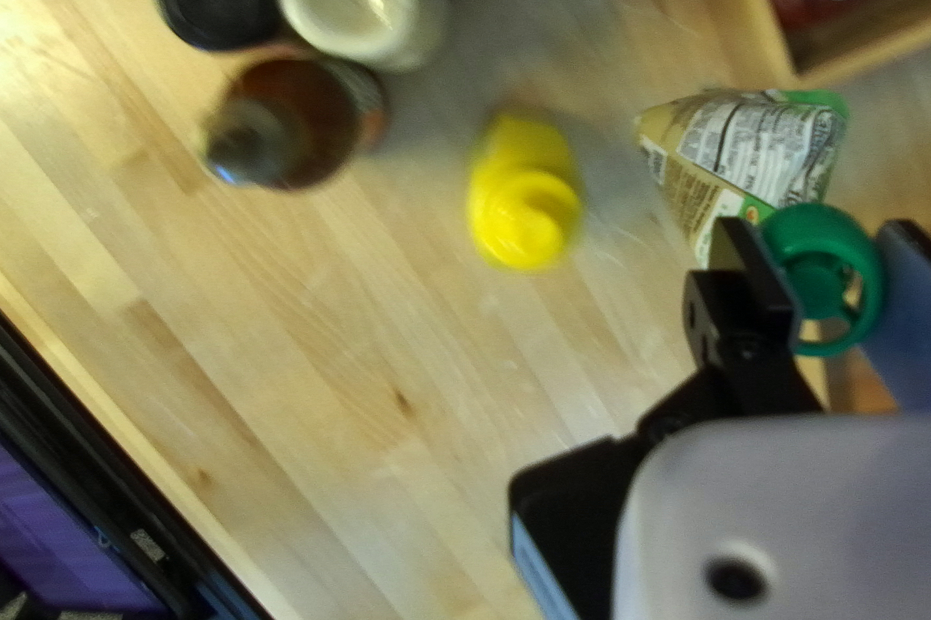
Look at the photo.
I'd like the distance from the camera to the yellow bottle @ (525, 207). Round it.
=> 25 cm
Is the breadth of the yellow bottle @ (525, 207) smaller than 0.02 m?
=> No
